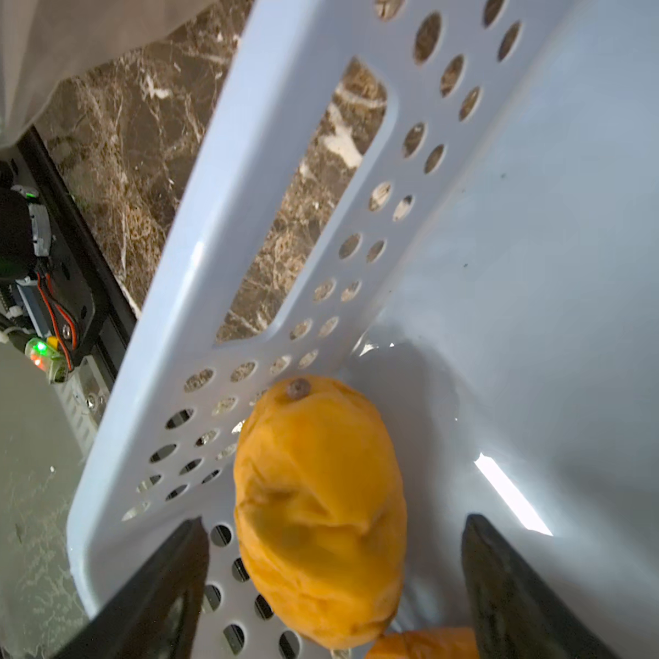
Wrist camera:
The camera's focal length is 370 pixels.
(1) Measure the sideways offset of the basket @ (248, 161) from the jaws.
Solution: Left: 1.6 cm
(2) What forward advance puts the fingertips level with the basket?
Solution: 0.8 cm
